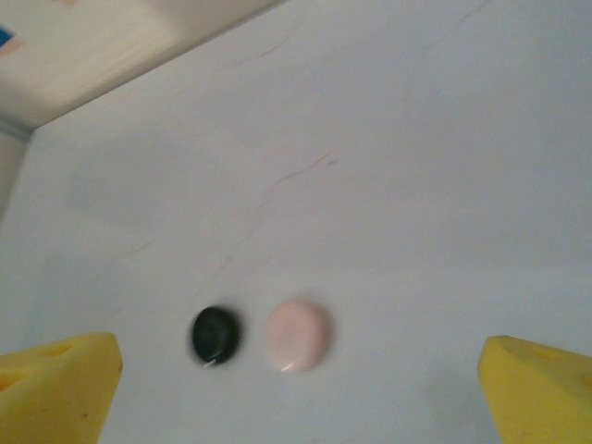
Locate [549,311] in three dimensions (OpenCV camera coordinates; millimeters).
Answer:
(142, 50, 198)

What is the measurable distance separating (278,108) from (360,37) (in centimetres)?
10.2

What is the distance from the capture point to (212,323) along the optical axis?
301mm

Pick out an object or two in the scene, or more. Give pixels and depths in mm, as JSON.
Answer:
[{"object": "pink disc", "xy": [297, 335], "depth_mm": 252}]

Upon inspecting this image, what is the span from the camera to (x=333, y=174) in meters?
0.305

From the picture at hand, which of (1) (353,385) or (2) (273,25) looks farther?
(2) (273,25)

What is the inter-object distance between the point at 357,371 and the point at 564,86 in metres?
0.229

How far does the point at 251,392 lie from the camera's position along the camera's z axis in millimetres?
281

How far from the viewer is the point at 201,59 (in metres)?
0.481

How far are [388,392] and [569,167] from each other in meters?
0.176

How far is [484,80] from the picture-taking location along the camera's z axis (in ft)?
0.855

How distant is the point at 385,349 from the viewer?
0.238 meters

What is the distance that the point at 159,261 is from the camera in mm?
392

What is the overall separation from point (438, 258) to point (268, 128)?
0.212 meters

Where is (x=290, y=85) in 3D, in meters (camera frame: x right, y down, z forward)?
(-0.002, -0.138, 0.369)

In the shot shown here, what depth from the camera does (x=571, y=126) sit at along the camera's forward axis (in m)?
0.221

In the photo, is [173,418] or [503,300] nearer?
[503,300]

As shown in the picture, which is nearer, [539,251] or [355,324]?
[539,251]
